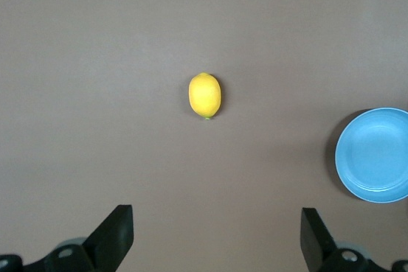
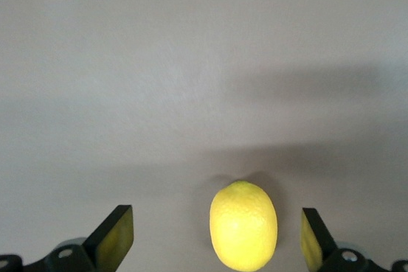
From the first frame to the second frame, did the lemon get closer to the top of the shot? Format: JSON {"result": "no"}
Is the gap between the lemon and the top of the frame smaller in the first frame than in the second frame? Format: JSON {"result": "yes"}
